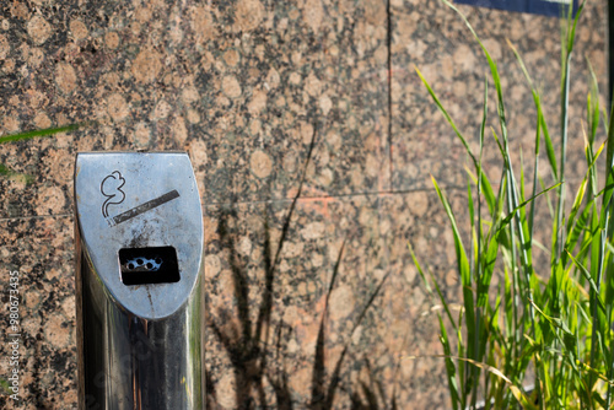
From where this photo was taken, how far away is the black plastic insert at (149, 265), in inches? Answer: 21.4 in
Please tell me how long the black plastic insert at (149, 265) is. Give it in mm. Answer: 36 mm
